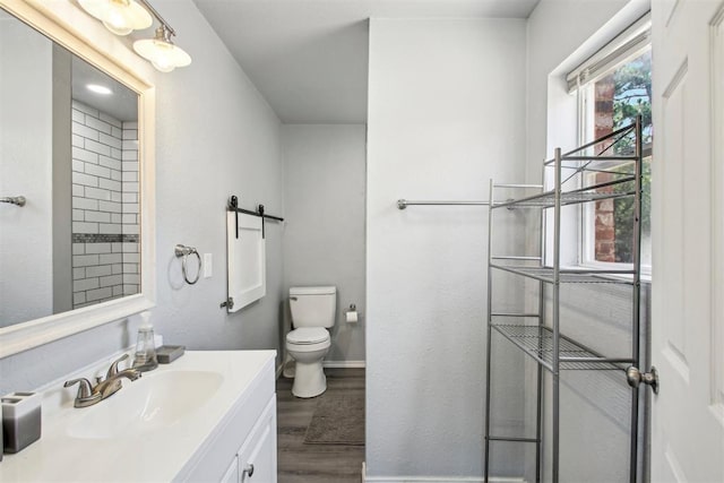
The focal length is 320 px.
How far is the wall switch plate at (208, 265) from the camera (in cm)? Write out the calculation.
Endpoints: (207, 253), (207, 278)
True span ~ 13.0 cm
Span in the image = 278 - 253 = 25 px
Depth = focal length * true span / span in the image = 320 * 13.0 / 25 = 166.4 cm
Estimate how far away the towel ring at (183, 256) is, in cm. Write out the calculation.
Endpoints: (179, 243), (194, 284)
True span ~ 19.5 cm
Span in the image = sqrt((194 - 179)**2 + (284 - 243)**2) = 44 px
Depth = focal length * true span / span in the image = 320 * 19.5 / 44 = 141.8 cm
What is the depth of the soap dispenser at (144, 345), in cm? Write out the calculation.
Endpoints: (142, 313), (149, 371)
True span ~ 20.1 cm
Span in the image = sqrt((149 - 142)**2 + (371 - 313)**2) = 58 px
Depth = focal length * true span / span in the image = 320 * 20.1 / 58 = 110.9 cm
